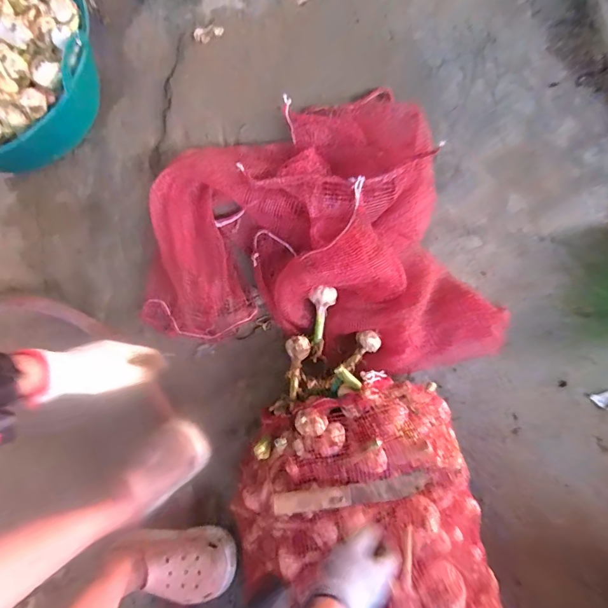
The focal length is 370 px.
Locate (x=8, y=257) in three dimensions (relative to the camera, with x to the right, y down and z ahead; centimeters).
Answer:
(-73.1, -11.4, 92.2)

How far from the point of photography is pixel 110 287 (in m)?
0.89

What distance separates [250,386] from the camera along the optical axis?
843mm

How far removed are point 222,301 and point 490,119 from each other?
79.9 centimetres

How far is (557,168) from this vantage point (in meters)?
0.89

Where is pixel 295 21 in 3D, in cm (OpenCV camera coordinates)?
(-2.3, -76.4, 100.7)

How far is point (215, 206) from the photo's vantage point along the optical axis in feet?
2.76

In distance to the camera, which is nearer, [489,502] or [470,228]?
[489,502]

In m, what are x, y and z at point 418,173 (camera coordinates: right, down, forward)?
(0.240, -0.272, 0.778)

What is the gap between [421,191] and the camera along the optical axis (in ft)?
2.57

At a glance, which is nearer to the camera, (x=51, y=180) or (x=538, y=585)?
(x=538, y=585)

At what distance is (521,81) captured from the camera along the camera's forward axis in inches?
37.39

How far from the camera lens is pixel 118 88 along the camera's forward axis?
0.99 meters

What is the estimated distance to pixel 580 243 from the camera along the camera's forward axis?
85.7cm

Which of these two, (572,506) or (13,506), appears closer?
(572,506)

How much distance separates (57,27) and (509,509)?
1391 mm

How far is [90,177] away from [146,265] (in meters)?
0.31

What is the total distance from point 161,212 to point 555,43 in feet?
3.65

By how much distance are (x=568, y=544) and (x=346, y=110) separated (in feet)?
3.46

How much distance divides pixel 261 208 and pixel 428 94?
54.5 centimetres

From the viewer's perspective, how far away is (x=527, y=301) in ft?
2.75
